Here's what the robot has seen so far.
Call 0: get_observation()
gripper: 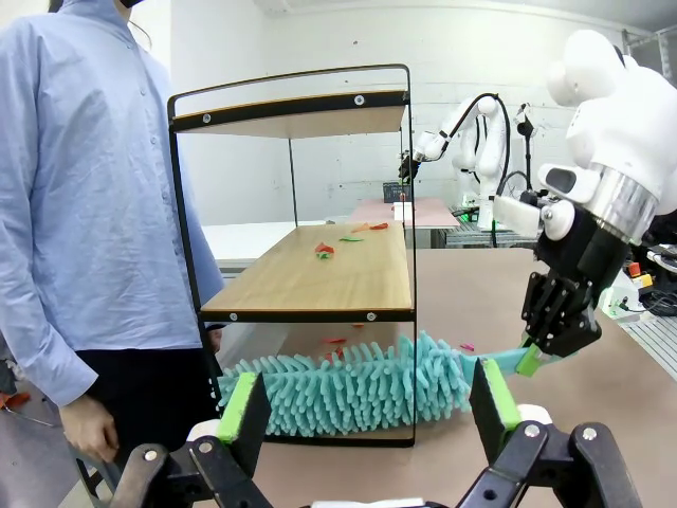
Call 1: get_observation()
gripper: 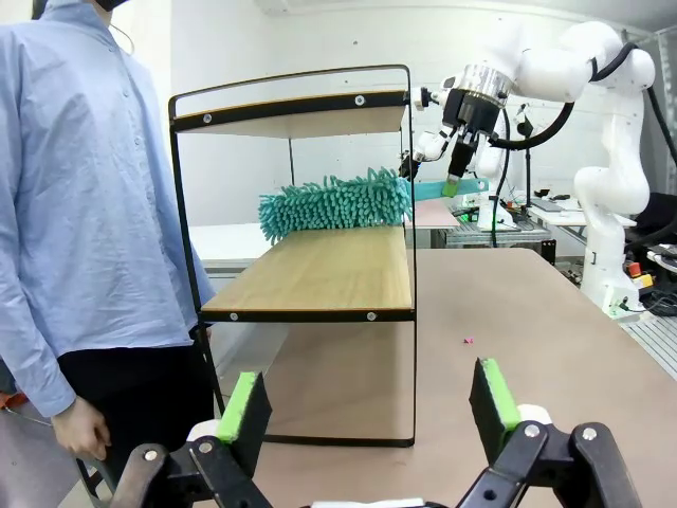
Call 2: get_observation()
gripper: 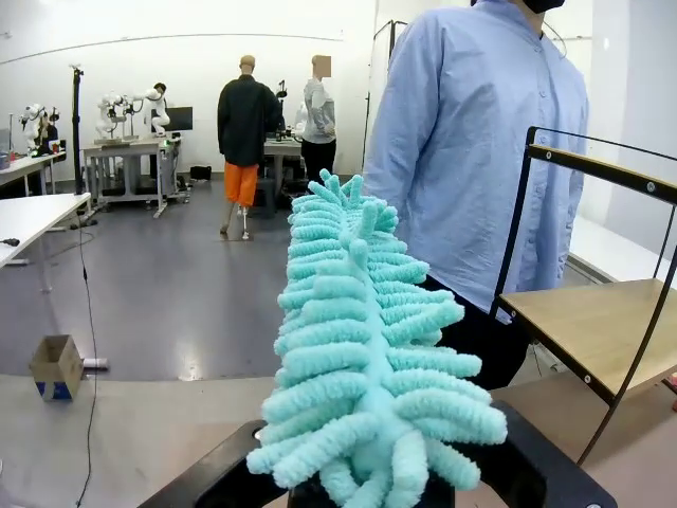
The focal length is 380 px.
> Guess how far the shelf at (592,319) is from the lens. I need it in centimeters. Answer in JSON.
{"value_cm": 38.1}
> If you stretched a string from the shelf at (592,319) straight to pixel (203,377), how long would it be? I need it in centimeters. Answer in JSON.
{"value_cm": 192.9}
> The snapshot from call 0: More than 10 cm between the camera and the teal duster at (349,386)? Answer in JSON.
{"value": true}
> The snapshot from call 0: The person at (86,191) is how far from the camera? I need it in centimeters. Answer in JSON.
{"value_cm": 38.9}
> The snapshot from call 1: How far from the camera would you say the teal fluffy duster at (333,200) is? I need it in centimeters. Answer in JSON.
{"value_cm": 63.7}
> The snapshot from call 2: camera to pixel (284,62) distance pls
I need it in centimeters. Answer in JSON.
{"value_cm": 565.8}
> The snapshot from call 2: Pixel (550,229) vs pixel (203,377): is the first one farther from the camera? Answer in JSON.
{"value": false}
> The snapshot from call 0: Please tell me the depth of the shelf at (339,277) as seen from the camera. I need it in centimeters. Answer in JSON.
{"value_cm": 40.5}
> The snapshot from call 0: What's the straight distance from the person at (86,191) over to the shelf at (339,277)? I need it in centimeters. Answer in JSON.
{"value_cm": 33.1}
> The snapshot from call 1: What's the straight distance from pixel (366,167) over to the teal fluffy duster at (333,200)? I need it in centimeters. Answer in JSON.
{"value_cm": 295.7}
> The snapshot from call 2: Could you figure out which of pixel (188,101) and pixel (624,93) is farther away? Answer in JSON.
{"value": "pixel (188,101)"}
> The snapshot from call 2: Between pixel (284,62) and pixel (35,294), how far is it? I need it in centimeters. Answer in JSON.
{"value_cm": 514.4}
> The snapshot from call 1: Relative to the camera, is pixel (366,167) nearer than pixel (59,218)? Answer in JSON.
{"value": false}
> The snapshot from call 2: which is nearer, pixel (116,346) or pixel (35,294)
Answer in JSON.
{"value": "pixel (116,346)"}
